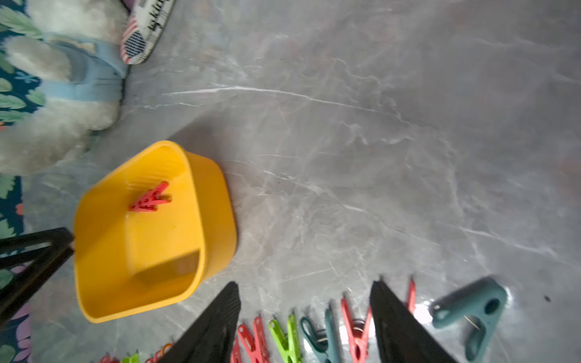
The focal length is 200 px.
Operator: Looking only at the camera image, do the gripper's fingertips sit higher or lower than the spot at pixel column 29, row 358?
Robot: higher
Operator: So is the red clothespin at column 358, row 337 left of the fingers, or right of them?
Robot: right
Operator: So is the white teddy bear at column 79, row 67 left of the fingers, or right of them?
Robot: left
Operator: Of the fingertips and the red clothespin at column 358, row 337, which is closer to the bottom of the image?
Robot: the red clothespin at column 358, row 337
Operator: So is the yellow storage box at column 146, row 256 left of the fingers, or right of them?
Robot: left
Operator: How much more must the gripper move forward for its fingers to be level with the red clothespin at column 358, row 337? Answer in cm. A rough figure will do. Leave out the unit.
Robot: 5
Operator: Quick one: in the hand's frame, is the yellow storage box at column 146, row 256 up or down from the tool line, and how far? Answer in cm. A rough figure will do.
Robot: 16 down
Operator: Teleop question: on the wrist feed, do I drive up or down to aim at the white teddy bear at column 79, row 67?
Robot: up
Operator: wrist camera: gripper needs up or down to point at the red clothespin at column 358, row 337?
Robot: down
